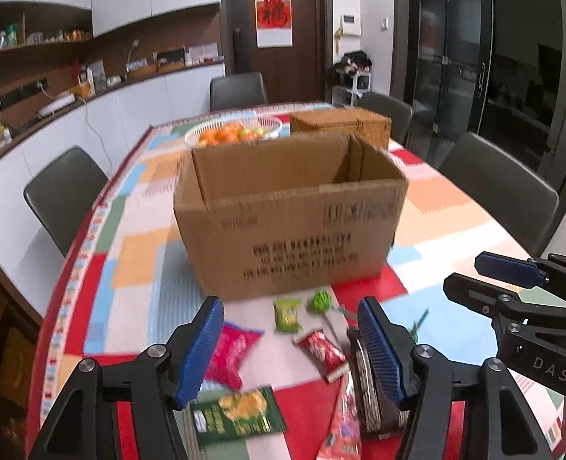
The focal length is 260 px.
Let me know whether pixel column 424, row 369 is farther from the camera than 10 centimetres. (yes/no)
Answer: no
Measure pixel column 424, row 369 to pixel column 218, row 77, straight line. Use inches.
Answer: 74.6 inches
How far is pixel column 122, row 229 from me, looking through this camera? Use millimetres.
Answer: 441 millimetres
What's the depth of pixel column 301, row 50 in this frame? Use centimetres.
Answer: 204.4 centimetres
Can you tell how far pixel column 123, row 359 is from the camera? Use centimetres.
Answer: 24.3 centimetres
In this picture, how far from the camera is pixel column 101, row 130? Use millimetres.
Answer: 1322 millimetres
